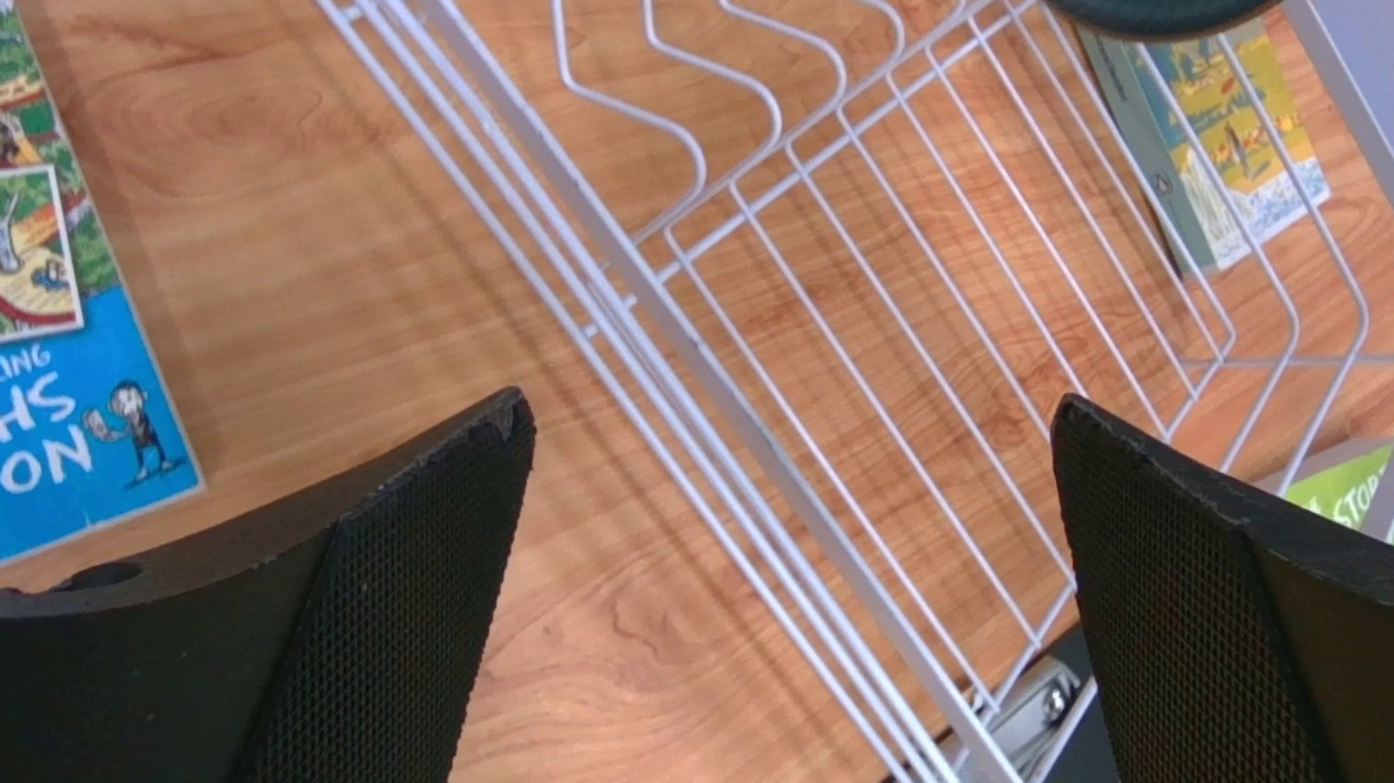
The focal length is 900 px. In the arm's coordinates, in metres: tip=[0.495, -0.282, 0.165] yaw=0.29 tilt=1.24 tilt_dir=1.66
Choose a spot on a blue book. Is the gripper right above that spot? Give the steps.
Blue book: at (0, 273)
Spot straight below the gripper: (543, 488)
Offset right in the image ≈ -0.132 m
Offset up in the image ≈ 0.035 m
Image right, in the arm's axes = (cos(yaw), sin(yaw)) = (cos(0.29), sin(0.29)) = (0.958, 0.286)
Image up, in the arm's axes = (-sin(yaw), cos(yaw)) = (-0.286, 0.958)
Move = offset right × image right + offset up × image up = -0.132 × (0.958, 0.286) + 0.035 × (-0.286, 0.958) = (-0.136, -0.004) m
New position = tip + move = (0.495, -0.282) + (-0.136, -0.004) = (0.359, -0.286) m
Distance to move = √((-0.136)² + (-0.004)²) = 0.136 m
Lined up (within 0.02 m)? 0.136 ≥ 0.02, so no
